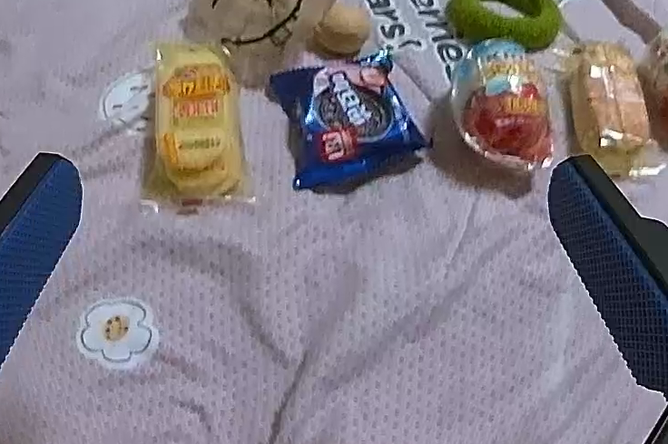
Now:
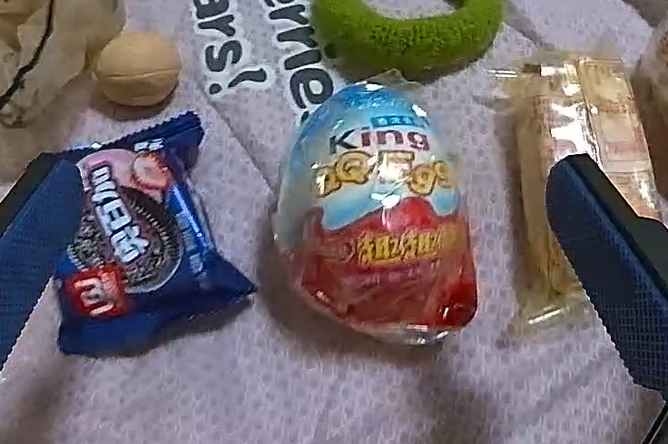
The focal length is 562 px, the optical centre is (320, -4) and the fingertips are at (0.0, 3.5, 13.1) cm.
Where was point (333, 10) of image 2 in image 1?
[466, 8]
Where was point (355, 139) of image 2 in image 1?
[500, 55]
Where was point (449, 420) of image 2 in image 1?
[540, 221]
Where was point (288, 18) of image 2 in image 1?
[430, 15]
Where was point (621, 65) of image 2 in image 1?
[629, 53]
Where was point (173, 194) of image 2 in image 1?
[387, 89]
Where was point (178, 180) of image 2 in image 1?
[388, 83]
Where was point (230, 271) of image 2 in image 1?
[418, 133]
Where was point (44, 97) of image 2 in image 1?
[303, 29]
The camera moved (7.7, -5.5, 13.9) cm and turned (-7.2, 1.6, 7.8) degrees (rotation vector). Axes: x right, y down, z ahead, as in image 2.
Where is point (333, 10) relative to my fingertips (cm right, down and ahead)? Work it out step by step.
Match in image 1: (466, 8)
Lens distortion: small
With the camera's turn undone = (466, 8) rotated by (7.2, -1.6, -7.8) degrees = (446, -81)
Disparity in x = 446 - 333 = 113 px
Pixels from centre = 446 - 320 = 126 px
Depth = (focal length * move right - pixels from centre * move ahead) / disparity = (562 * 7.7 - 126 * 13.9) / 113 = (4327.4 - 1751.4) / 113 = 2576 / 113 = 22.8 cm
Right of the camera = (x - centre x) * depth / focal length = (333 - 320) * 22.8 / 562 = 0.5 cm
Down from the camera = (y - centre y) * depth / focal length = (10 - (-4)) * 22.8 / 562 = 0.6 cm
From the fingertips = (right, down, depth) - fingertips = (0.5, 0.6, 22.8) - (0.0, 3.5, 13.1) = (0.5, -2.9, 9.7) cm
Would closing now pinch that exact spot? no
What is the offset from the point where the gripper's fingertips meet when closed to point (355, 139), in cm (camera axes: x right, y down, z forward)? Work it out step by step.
Match in image 1: (500, 55)
Lens distortion: small
With the camera's turn undone = (500, 55) rotated by (7.2, -1.6, -7.8) degrees = (484, -39)
Disparity in y = -39 - 139 = -178 px
Pixels from centre = -39 - (-4) = -35 px
Depth = (focal length * move down - pixels from centre * move ahead) / disparity = (562 * (-5.5) - (-35) * 13.9) / (-178) = (-3091 - (-486.5)) / (-178) = -2604.5 / (-178) = 14.6 cm
Right of the camera = (x - centre x) * depth / focal length = (355 - 320) * 14.6 / 562 = 0.9 cm
Down from the camera = (y - centre y) * depth / focal length = (139 - (-4)) * 14.6 / 562 = 3.7 cm
From the fingertips = (right, down, depth) - fingertips = (0.9, 3.7, 14.6) - (0.0, 3.5, 13.1) = (0.9, 0.2, 1.5) cm
Would closing now pinch that exact spot? maybe
